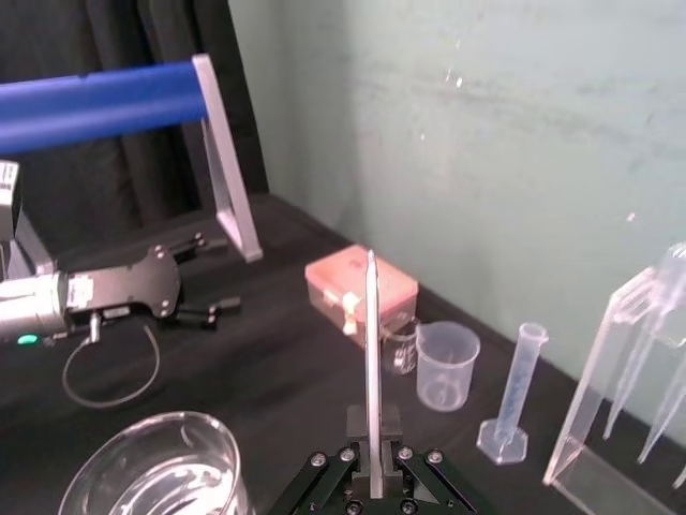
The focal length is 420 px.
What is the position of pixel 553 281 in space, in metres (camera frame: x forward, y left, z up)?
(0.712, -0.350, -0.029)

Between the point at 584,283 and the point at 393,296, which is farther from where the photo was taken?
the point at 584,283

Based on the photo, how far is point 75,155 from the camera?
1011mm

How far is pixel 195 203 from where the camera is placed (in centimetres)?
110.9

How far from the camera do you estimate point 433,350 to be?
1.352 ft

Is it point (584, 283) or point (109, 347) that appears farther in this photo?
point (584, 283)

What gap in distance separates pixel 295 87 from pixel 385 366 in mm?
929

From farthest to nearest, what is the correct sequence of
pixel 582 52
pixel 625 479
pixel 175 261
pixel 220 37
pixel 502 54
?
pixel 220 37, pixel 502 54, pixel 582 52, pixel 175 261, pixel 625 479

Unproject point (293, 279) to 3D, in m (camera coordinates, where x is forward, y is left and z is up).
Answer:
(0.595, 0.076, -0.021)

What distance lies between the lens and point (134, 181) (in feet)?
3.422

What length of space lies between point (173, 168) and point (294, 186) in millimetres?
423

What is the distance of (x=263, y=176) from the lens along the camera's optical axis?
101.7 centimetres

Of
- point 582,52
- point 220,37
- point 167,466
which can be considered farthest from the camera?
point 220,37

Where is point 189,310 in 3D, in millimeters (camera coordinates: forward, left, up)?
(392, 147, -43)

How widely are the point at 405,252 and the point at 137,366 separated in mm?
688

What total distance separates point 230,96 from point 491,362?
2.449ft

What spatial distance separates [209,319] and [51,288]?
135 millimetres

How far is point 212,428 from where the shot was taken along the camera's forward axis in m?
0.266

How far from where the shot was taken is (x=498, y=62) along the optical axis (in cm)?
64.3

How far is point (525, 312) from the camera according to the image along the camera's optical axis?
78.7 cm

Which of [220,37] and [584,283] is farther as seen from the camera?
[220,37]

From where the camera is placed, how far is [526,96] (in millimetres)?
628

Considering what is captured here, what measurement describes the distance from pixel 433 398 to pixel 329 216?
92.4 cm
